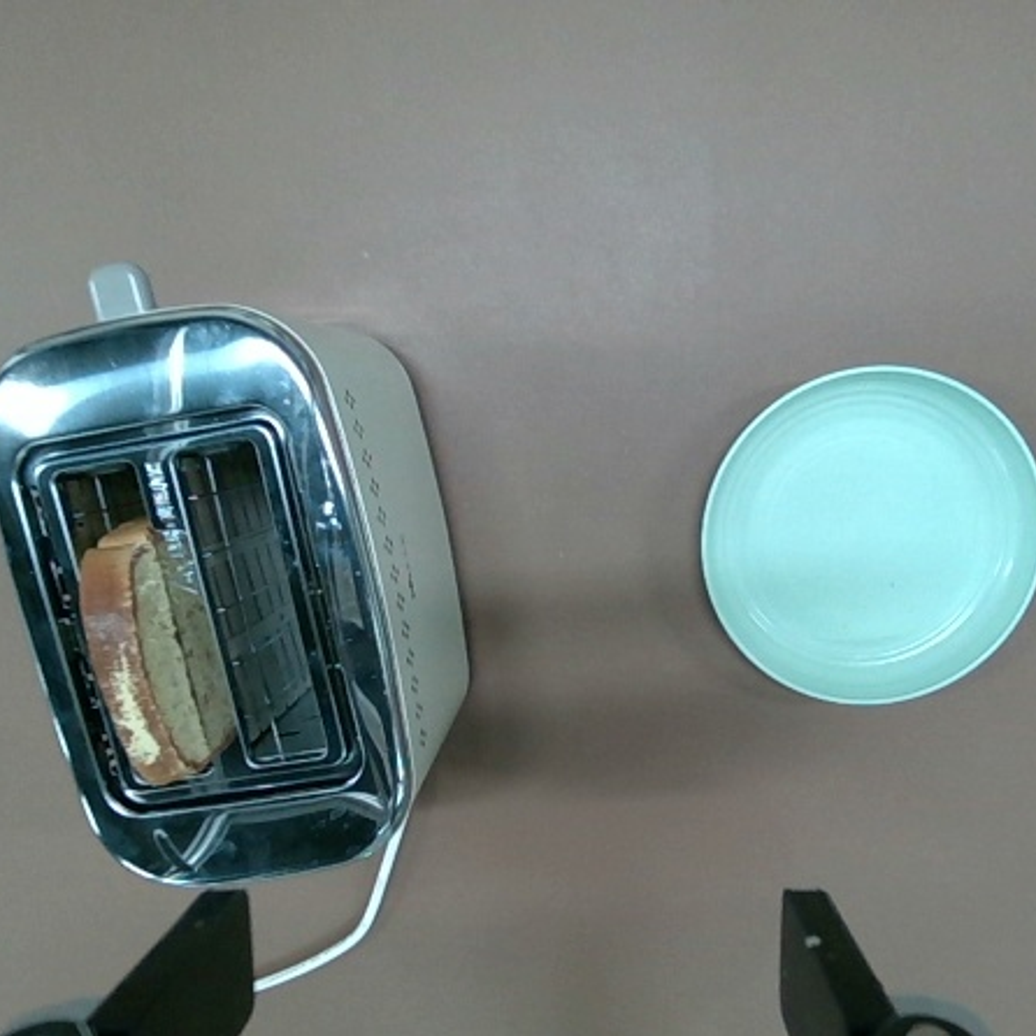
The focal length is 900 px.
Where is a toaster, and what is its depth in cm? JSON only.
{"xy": [261, 440], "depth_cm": 36.0}
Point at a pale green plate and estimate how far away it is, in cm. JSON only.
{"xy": [876, 516], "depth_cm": 53.3}
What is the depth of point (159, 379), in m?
0.355
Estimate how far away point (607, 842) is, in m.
0.586
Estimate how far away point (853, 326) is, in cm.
51.6
